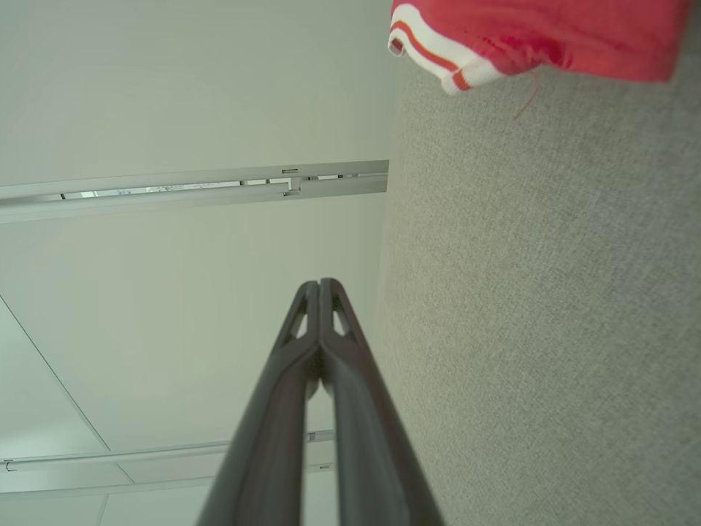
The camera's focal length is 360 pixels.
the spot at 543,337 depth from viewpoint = 7.6 inches
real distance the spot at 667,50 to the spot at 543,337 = 5.3 inches
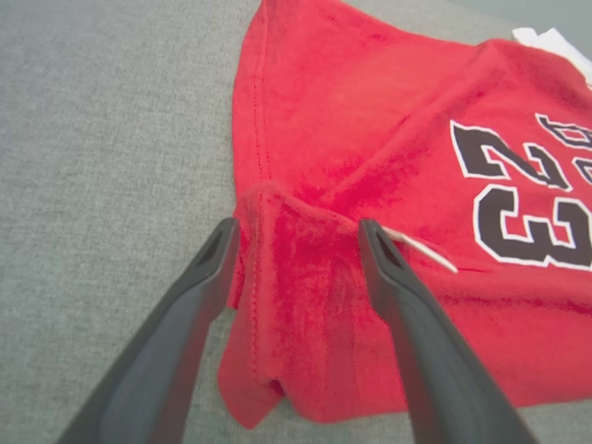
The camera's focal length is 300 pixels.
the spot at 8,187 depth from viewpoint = 5.0 inches
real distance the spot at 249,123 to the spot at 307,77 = 2.3 inches
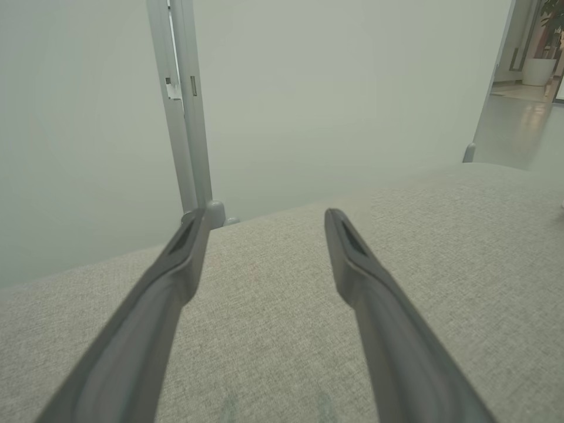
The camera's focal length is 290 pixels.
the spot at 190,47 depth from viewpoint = 18.8 inches
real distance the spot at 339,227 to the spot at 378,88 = 29.5 inches
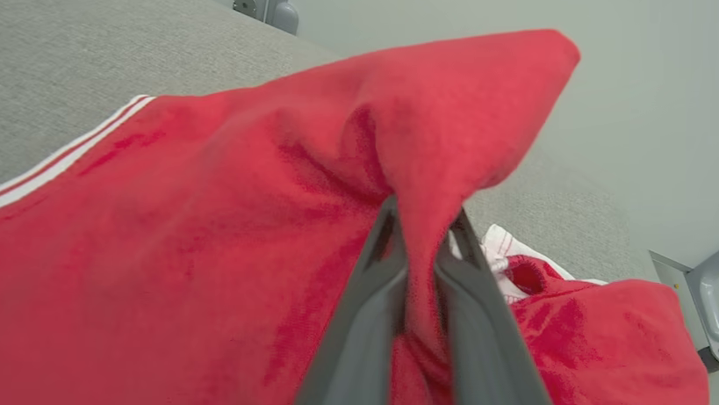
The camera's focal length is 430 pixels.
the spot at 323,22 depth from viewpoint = 27.4 inches
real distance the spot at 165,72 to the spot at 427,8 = 18.2 inches
